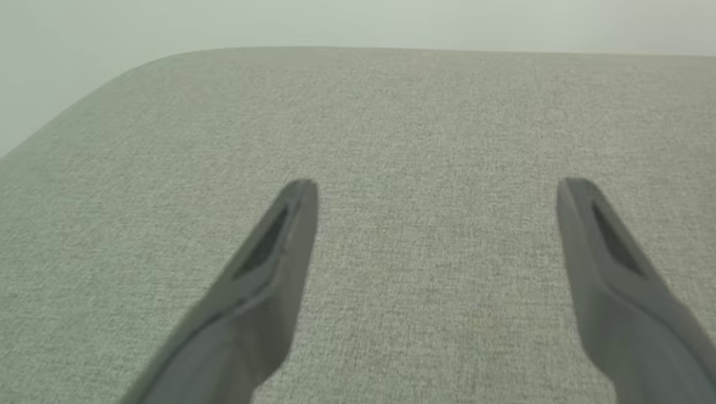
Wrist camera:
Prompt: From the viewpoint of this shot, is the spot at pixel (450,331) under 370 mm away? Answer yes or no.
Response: yes

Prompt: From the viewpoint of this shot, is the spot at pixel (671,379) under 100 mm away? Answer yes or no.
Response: yes

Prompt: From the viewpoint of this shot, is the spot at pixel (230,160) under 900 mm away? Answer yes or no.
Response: yes

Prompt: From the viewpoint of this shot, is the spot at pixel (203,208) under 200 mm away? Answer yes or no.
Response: no

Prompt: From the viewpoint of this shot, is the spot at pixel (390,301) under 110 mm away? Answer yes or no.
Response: no

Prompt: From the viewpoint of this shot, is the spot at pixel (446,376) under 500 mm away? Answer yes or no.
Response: yes

